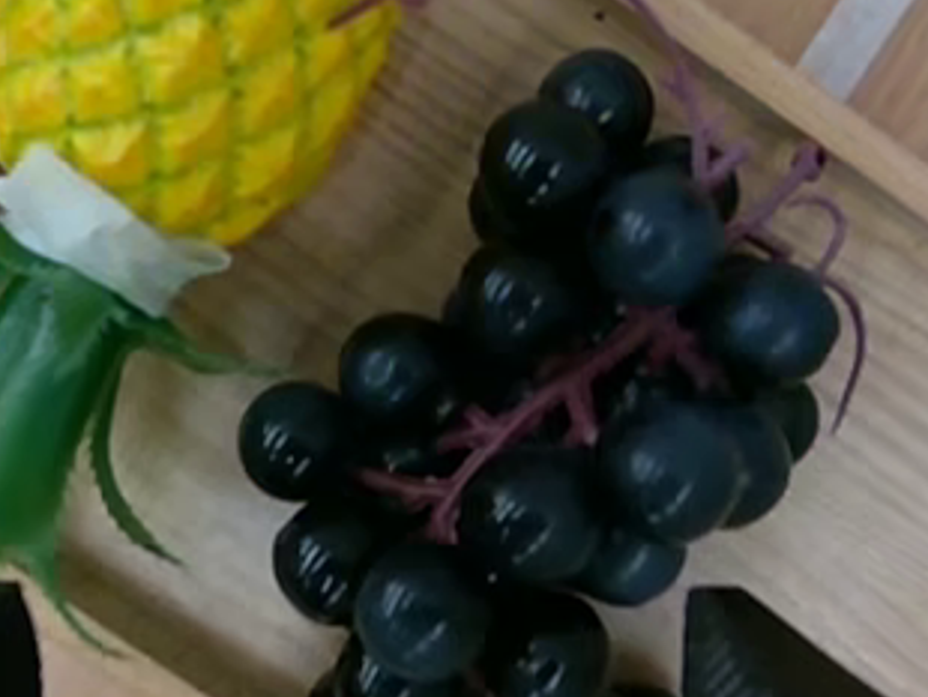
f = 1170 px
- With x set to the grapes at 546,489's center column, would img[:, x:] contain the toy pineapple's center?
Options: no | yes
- no
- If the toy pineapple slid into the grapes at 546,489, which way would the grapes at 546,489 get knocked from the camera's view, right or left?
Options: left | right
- right
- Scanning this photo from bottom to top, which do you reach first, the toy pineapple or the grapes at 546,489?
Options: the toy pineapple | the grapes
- the grapes
